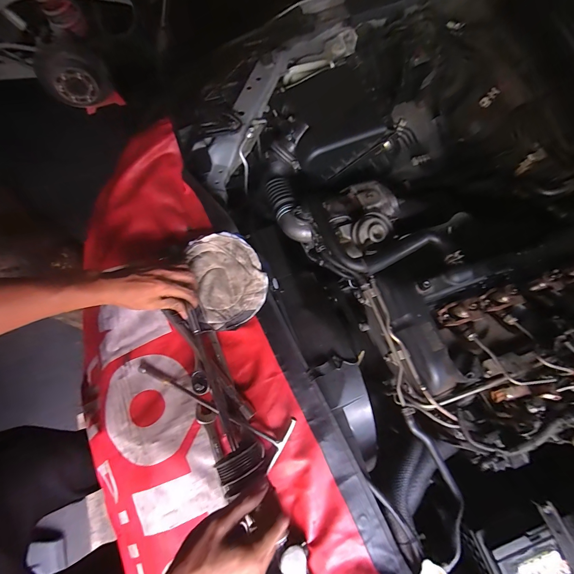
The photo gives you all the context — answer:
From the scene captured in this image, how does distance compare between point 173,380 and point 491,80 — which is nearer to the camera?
point 173,380

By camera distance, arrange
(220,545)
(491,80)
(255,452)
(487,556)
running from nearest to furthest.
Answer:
(220,545)
(255,452)
(487,556)
(491,80)

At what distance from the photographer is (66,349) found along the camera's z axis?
1.398 metres

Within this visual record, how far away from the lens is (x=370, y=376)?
73.6 cm

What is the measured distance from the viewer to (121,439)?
1.598ft

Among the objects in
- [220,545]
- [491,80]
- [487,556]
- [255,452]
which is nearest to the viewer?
[220,545]

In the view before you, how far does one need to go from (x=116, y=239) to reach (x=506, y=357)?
75.4 centimetres

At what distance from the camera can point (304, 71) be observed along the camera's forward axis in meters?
0.771

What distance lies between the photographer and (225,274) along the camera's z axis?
0.558 m

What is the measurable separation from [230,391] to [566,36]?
100.3cm

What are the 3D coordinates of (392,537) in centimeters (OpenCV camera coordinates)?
(15.6, 37.2, 44.7)

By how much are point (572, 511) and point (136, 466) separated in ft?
2.340

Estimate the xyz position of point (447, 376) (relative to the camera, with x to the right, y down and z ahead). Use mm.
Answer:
(275, 154, 516)

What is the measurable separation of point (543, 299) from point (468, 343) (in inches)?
7.90

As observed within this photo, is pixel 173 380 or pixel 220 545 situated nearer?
pixel 220 545

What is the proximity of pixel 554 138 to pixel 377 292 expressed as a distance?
2.006ft

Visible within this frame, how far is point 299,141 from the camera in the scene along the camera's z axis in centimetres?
72.0

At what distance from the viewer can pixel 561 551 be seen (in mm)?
467

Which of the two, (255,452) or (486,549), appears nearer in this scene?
(255,452)

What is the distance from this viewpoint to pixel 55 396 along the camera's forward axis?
4.452 feet

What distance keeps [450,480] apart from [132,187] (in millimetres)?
782

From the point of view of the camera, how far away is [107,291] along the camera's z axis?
45.0 centimetres

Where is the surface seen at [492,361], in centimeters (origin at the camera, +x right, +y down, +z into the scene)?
(36.4, 13.2, 53.3)
